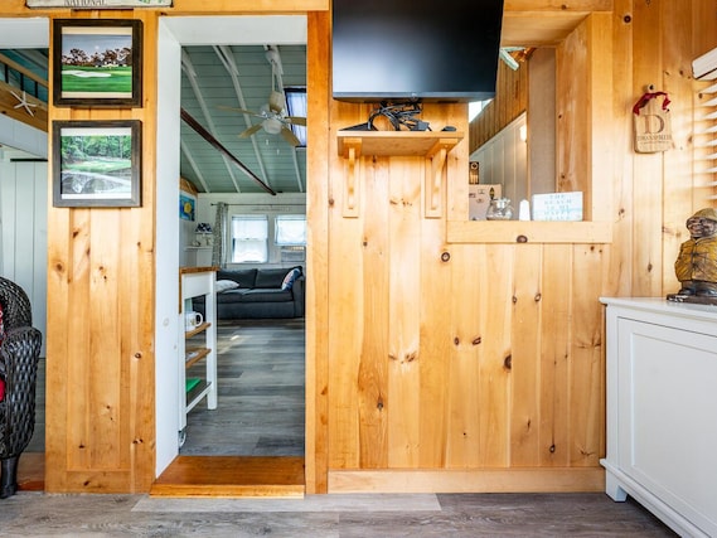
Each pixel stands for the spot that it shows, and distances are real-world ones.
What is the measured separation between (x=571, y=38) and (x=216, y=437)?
294 cm

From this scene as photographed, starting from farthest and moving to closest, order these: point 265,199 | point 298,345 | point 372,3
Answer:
point 265,199
point 298,345
point 372,3

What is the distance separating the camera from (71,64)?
1813 mm

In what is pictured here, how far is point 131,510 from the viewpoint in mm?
1690

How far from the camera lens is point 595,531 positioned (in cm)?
158

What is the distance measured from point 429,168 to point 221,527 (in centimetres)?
179

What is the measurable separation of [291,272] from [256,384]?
4172mm

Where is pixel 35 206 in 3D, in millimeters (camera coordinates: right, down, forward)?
(-3282, -641, 3959)

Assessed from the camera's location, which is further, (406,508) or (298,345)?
(298,345)

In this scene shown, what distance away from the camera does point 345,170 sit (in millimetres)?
1865

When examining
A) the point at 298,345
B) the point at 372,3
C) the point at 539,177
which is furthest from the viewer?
the point at 298,345

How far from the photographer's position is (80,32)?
181 cm

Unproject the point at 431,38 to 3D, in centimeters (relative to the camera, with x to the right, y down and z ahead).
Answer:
(31, -97, 166)

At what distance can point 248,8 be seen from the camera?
1805 mm

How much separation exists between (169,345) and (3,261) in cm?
304

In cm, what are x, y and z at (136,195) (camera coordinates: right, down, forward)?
(-103, -34, 182)

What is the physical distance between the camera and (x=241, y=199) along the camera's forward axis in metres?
9.67

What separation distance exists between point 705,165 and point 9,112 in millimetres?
5467

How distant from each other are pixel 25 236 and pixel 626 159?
511 centimetres

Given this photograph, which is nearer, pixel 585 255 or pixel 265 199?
pixel 585 255

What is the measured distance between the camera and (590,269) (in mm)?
1894

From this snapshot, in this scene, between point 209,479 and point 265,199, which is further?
point 265,199

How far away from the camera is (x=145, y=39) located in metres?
1.83
